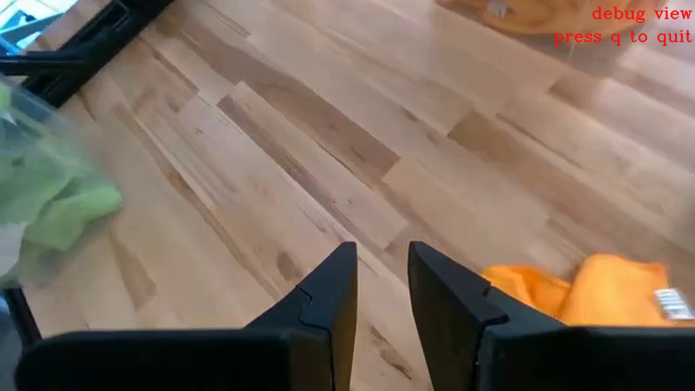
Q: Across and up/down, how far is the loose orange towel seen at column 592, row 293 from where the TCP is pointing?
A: Right by 15.5 cm and down by 9.2 cm.
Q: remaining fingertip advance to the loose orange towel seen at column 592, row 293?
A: 10.8 cm.
